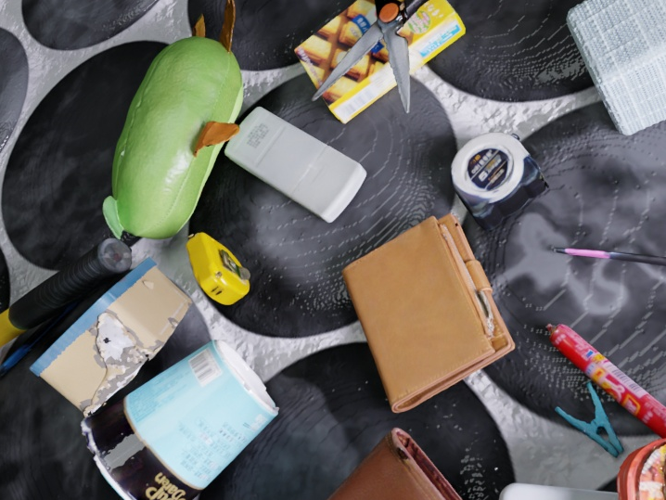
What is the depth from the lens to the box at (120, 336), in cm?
69.8
